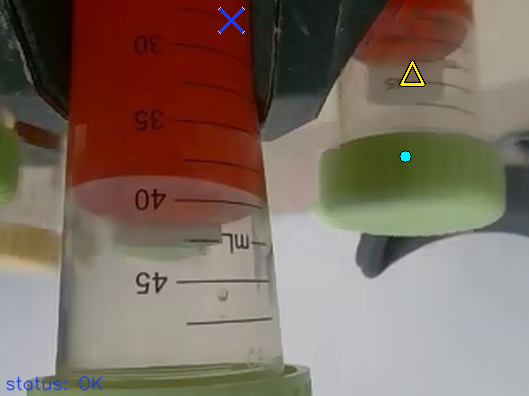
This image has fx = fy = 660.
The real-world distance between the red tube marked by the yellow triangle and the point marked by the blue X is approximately 55 millimetres.
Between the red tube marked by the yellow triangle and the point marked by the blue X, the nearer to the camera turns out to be the point marked by the blue X.
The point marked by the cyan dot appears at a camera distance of 118 millimetres.
